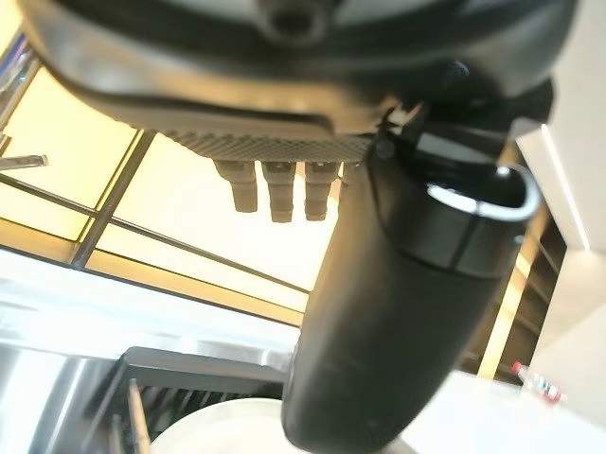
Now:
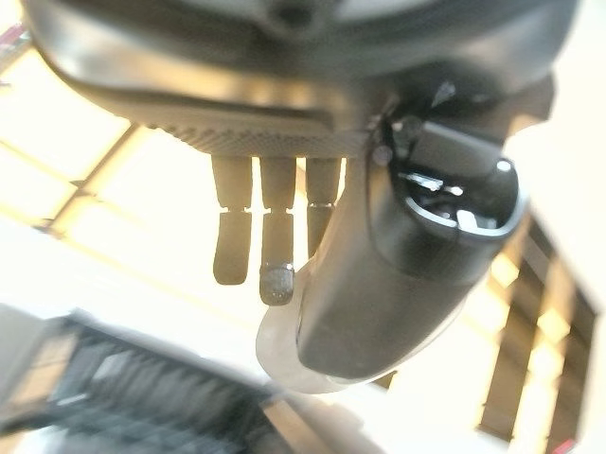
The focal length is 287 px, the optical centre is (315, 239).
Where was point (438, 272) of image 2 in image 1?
on the gripper
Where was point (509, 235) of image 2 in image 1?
on the gripper
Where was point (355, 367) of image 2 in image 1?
on the gripper
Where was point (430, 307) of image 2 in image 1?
on the gripper
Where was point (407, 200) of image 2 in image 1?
moved
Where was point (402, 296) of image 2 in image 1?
on the gripper
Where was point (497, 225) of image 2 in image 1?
on the gripper
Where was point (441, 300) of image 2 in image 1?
on the gripper
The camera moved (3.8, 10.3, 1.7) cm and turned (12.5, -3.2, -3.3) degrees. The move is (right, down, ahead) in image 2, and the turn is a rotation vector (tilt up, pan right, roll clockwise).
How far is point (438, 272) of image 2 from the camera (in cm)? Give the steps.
In image 1: it moves with the camera, so can't triangulate
Estimated depth ~ 6.2 cm
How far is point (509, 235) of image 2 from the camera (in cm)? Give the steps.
In image 1: it moves with the camera, so can't triangulate
Estimated depth ~ 6.0 cm
